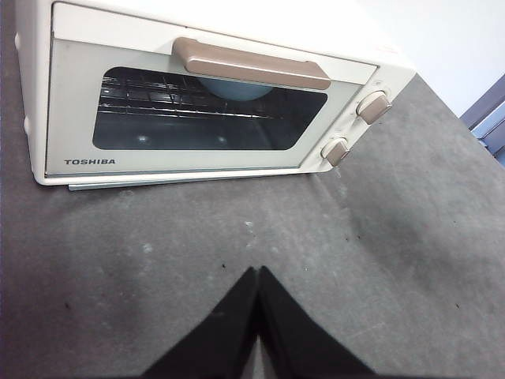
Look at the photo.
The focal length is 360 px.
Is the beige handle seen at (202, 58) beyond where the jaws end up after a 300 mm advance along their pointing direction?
No.
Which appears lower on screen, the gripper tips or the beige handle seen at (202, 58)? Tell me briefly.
The gripper tips are lower in the photo.
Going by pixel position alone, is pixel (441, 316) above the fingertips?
No.
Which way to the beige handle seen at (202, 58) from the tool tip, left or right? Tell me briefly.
The beige handle seen at (202, 58) lies to the gripper's left.
